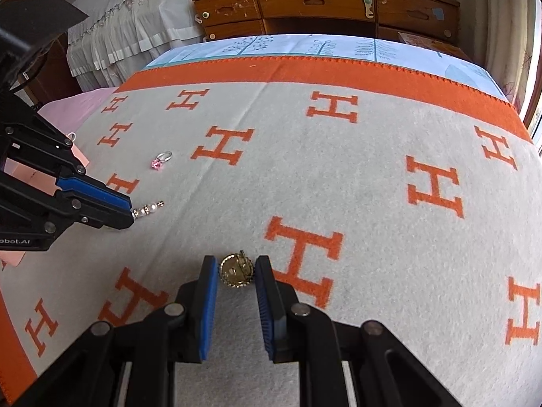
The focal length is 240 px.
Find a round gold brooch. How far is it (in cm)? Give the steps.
Position in the image: (236, 271)
Edge pixels: (231, 253), (241, 286)
Span in pixels = √((241 - 231)² + (286 - 253)²) = 34 px
Actual span ≈ 1.8 cm
Depth = focal length × actual span / span in pixels = 240 × 1.8 / 34 = 12.7 cm
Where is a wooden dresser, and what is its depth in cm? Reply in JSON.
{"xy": [314, 8], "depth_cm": 70.9}
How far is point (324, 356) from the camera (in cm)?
5.5
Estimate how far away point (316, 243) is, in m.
0.132
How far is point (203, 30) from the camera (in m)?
1.114
